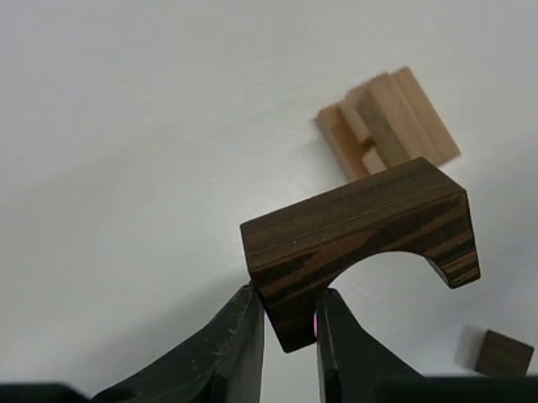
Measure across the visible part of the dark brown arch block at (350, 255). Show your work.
Real span ≈ 5.8 cm
Endpoints: (258, 290), (469, 210)
Span in the image = √((469 − 258)² + (290 − 210)²) = 226 px
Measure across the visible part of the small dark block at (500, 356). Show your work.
Real span ≈ 3.4 cm
Endpoints: (481, 350), (528, 366)
Span in the image = √((528 − 481)² + (366 − 350)²) = 50 px
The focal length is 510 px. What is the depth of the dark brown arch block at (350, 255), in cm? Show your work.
Distance = focal length × real span ÷ span in the image = 510 × 5.8 ÷ 226 = 13.1 cm
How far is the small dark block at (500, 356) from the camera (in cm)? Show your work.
Distance = focal length × real span ÷ span in the image = 510 × 3.4 ÷ 50 = 34.7 cm
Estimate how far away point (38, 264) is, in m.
0.310
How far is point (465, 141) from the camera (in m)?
0.370
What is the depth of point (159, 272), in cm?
32.2
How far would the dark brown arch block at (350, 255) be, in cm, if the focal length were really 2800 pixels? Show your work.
Distance = focal length × real span ÷ span in the image = 2800 × 5.8 ÷ 226 = 71.9 cm
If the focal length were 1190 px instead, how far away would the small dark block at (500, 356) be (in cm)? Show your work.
Distance = focal length × real span ÷ span in the image = 1190 × 3.4 ÷ 50 = 80.9 cm
